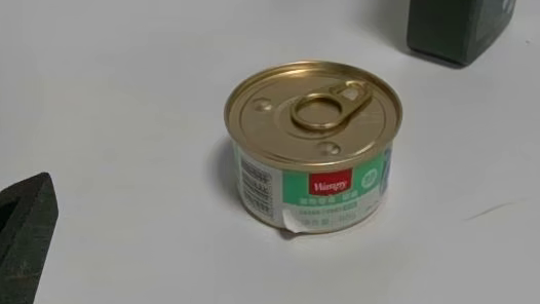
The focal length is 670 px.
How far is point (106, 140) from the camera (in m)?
0.341
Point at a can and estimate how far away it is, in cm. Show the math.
Location: (313, 146)
Edges: (232, 147), (391, 147)
Size in pixels = 391 - 232 = 159 px
Real size ≈ 6.2 cm
Distance from the camera = focal length · real size / size in pixels = 670 · 6.2 / 159 = 26.1 cm
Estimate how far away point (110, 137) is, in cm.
34.2
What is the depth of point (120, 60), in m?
0.399
